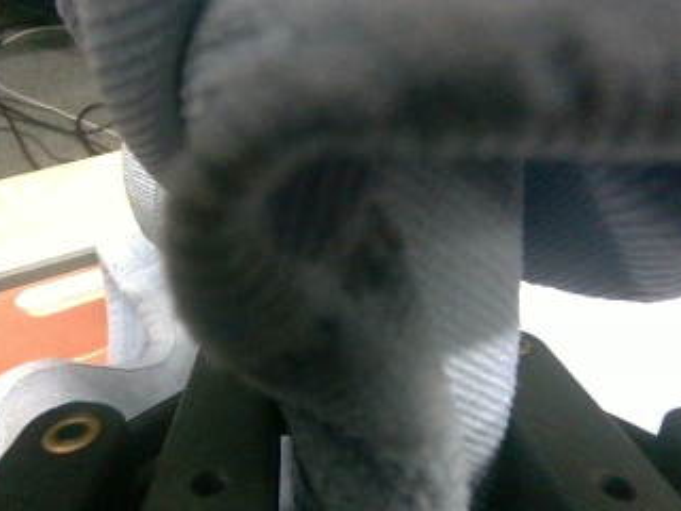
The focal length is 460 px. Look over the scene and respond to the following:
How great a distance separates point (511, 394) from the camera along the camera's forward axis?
0.067 m

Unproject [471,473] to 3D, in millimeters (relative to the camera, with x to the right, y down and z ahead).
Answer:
(18, 30, 65)

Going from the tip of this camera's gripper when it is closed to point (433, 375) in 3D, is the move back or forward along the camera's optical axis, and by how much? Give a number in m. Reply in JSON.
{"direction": "back", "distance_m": 0.055}

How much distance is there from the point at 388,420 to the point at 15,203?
423 mm

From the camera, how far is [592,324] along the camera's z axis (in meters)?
0.349

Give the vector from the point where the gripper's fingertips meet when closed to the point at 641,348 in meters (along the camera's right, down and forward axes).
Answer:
(0.212, 0.058, 0.229)

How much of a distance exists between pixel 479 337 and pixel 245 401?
0.034m

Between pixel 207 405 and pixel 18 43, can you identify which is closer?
pixel 207 405

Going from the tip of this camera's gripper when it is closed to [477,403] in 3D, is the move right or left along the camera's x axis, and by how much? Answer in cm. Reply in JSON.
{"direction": "right", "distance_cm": 1.8}

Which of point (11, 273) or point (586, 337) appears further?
point (586, 337)

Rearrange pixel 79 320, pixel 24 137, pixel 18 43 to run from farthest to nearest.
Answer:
pixel 18 43
pixel 24 137
pixel 79 320

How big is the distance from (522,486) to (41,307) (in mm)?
256

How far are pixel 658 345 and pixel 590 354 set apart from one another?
54 mm

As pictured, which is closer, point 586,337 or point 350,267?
point 350,267

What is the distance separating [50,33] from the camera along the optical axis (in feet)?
4.988

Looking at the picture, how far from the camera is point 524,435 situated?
0.063m

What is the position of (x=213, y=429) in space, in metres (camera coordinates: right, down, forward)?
(-0.017, 0.024, 0.062)

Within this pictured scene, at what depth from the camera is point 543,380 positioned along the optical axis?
7.3cm

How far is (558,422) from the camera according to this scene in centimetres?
6.5

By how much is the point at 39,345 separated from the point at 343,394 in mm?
266

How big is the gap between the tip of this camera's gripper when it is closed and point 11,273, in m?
0.192

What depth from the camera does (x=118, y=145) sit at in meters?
1.243

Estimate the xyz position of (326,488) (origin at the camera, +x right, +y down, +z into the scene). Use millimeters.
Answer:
(-2, 33, 66)

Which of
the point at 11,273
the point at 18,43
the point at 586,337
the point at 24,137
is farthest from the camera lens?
the point at 18,43

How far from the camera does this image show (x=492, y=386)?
0.064 m

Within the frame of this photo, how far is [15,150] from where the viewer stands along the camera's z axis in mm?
1189
